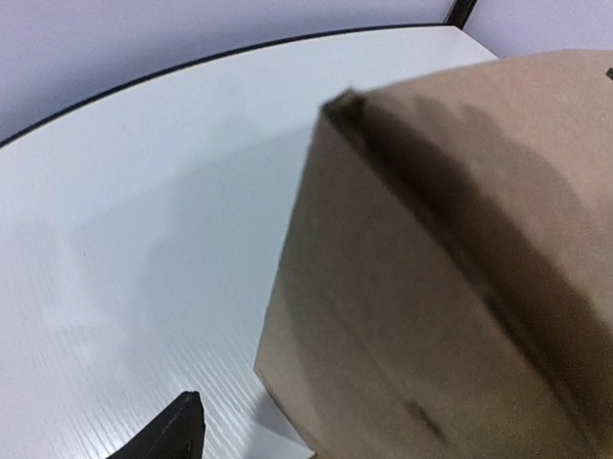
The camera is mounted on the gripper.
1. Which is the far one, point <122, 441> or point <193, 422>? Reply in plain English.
Point <122, 441>, I'd say.
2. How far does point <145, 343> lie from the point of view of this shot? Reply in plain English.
I'd estimate 6.7 inches.
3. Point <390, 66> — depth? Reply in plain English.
14.7 inches or so.
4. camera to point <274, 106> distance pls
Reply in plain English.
Somewhere near 11.5 inches.
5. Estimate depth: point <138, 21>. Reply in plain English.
About 10.6 inches from the camera.
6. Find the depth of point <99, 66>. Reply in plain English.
It's about 11.0 inches away.
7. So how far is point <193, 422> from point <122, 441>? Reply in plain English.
Approximately 4.6 inches.
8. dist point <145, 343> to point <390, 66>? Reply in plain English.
It's about 15.3 inches.
